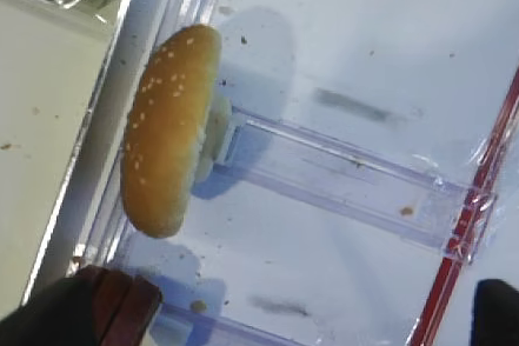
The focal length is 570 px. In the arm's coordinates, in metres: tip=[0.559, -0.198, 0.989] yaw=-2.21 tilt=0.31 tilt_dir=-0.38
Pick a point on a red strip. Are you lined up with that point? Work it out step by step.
Red strip: at (517, 99)
Going straight down, the gripper lands at: (307, 202)
Error right in the image ~ 0.104 m
Error up in the image ~ 0.053 m
Image right, in the arm's axes = (cos(yaw), sin(yaw)) = (cos(-2.21), sin(-2.21)) = (-0.597, -0.803)
Image up, in the arm's axes = (-sin(yaw), cos(yaw)) = (0.803, -0.597)
Move = error right * image right + error up * image up = 0.104 * (-0.597, -0.803) + 0.053 * (0.803, -0.597) = (-0.020, -0.115) m
Goal = tip + move = (0.559, -0.198) + (-0.020, -0.115) = (0.539, -0.313) m
Distance to move = sqrt((-0.020)**2 + (-0.115)**2) = 0.117 m
Lined up (within 0.02 m)? 0.117 >= 0.02, so no
